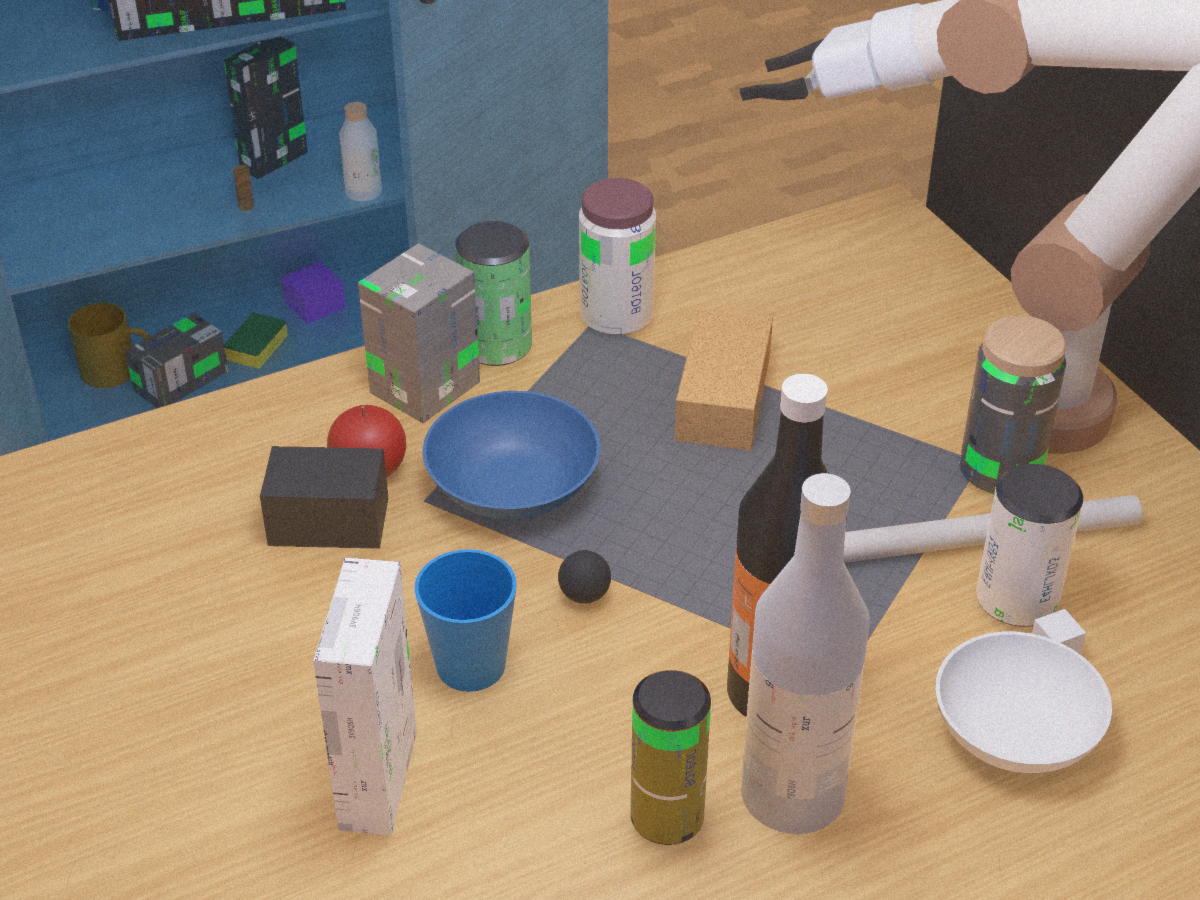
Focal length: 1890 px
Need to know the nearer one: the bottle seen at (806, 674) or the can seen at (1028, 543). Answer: The bottle
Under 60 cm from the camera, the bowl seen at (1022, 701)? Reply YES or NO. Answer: NO
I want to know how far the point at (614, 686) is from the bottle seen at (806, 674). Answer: 25 cm
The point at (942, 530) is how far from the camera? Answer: 155 cm
